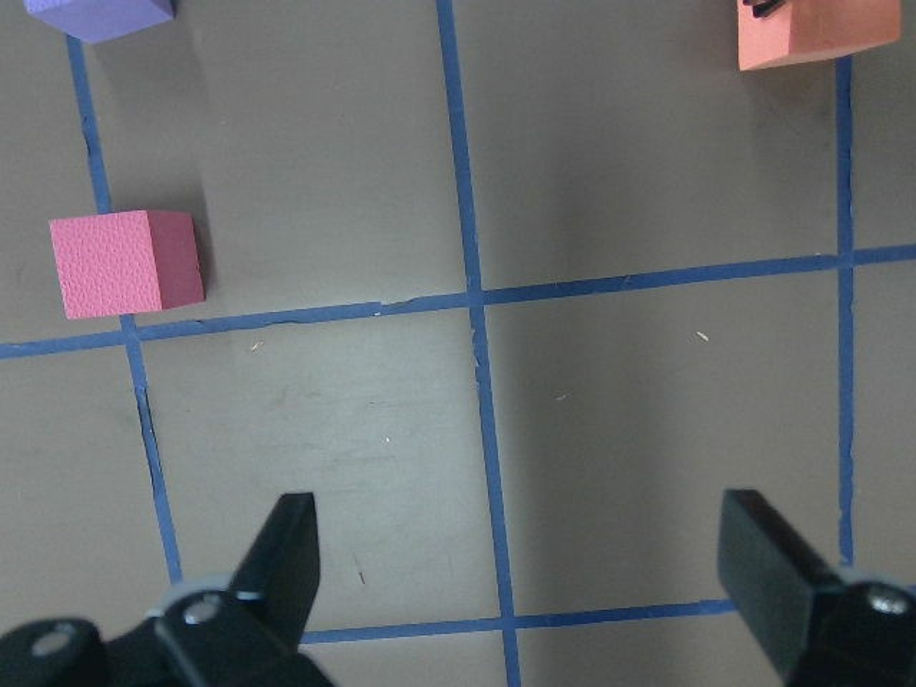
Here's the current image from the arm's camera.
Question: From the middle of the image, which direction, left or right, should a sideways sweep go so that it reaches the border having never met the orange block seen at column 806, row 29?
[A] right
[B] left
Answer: [B] left

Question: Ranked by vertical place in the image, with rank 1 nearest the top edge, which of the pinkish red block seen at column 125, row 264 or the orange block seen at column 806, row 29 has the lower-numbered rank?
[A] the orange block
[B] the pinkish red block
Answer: [A] the orange block

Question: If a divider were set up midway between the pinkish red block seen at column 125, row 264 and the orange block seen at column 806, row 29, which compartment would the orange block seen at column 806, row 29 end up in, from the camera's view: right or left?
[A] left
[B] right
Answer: [B] right

